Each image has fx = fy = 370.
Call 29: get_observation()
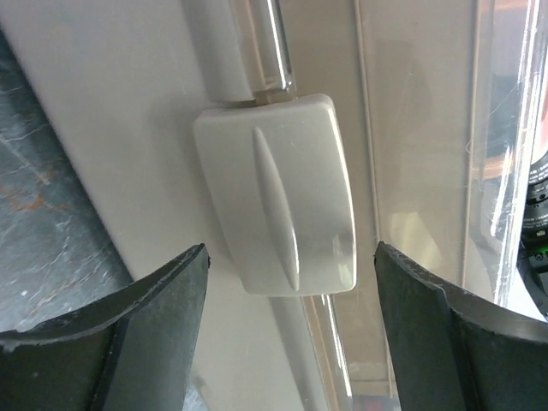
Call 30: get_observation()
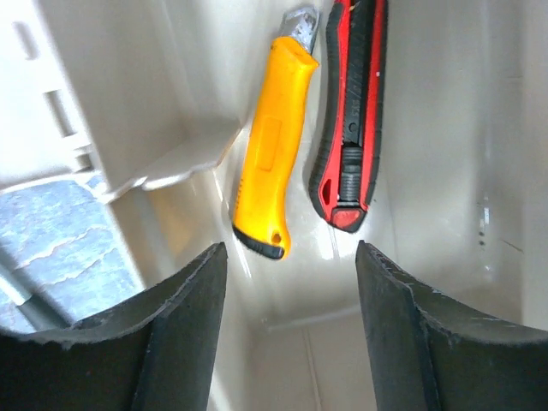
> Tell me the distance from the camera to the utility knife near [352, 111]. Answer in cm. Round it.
21 centimeters
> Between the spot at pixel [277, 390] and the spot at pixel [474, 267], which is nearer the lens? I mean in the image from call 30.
the spot at pixel [277, 390]
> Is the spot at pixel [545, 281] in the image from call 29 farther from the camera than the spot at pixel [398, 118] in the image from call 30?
yes
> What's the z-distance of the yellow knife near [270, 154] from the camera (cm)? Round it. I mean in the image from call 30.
21 centimeters
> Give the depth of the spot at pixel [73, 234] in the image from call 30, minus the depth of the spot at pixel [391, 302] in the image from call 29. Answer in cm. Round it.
13 centimeters
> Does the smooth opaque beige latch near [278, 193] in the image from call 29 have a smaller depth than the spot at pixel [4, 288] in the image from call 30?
yes
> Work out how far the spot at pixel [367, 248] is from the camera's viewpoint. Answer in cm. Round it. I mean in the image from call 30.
13 centimeters
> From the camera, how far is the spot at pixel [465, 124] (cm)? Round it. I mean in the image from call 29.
14 centimeters
